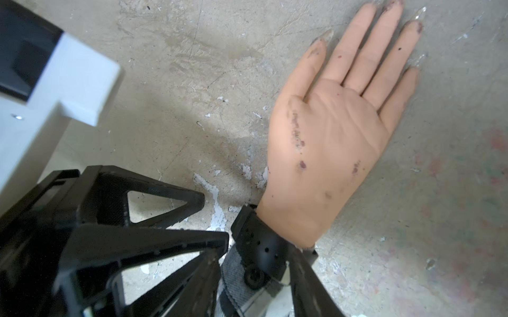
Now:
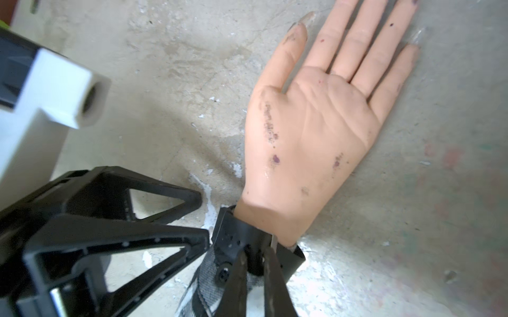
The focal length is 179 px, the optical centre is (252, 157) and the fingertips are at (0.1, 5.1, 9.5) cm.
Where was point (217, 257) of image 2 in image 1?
[243, 259]
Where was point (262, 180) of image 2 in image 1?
[289, 184]
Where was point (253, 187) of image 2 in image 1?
[278, 191]
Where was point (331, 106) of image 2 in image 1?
[348, 117]
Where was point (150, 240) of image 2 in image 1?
[178, 246]
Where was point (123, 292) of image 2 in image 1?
[144, 303]
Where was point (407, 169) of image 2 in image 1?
[400, 175]
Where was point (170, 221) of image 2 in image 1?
[172, 224]
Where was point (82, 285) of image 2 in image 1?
[109, 300]
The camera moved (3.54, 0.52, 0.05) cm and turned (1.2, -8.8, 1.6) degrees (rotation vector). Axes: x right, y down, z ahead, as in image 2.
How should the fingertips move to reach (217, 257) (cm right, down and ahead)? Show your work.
In image 1: (243, 259)
Lens distortion: small
Without the rotation = (243, 259) rotated by (-1.2, 8.8, -1.6) degrees = (274, 264)
Parallax in x = 274 - 217 = 57 px
Pixels from centre = 274 - 252 = 22 px
Depth = (focal length * move right - pixels from centre * move ahead) / parallax = (179 * 3.54 - 22 * 0.05) / 57 = (633.66 - 1.1) / 57 = 632.56 / 57 = 11.1 cm
Right of the camera: about -2.2 cm
Down from the camera: about 5.8 cm
From the fingertips = (right, down, depth) - fingertips = (-2.2, 5.8, 11.1) - (0.1, 5.1, 9.5) = (-2.3, 0.7, 1.6) cm
Between the fingers? maybe
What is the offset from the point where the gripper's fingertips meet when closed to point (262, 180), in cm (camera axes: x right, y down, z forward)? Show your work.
In image 1: (289, 184)
Lens distortion: small
Without the rotation = (289, 184) rotated by (-1.2, 8.8, -1.6) degrees = (320, 188)
Parallax in x = 320 - 262 = 58 px
Pixels from centre = 320 - 252 = 68 px
Depth = (focal length * move right - pixels from centre * move ahead) / parallax = (179 * 3.54 - 68 * 0.05) / 58 = (633.66 - 3.4) / 58 = 630.26 / 58 = 10.9 cm
Right of the camera = (x - centre x) * depth / focal length = (262 - 252) * 10.9 / 179 = 0.6 cm
Down from the camera = (y - centre y) * depth / focal length = (180 - 157) * 10.9 / 179 = 1.4 cm
From the fingertips = (right, down, depth) - fingertips = (0.6, 1.4, 10.9) - (0.1, 5.1, 9.5) = (0.5, -3.7, 1.4) cm
Between the fingers? no
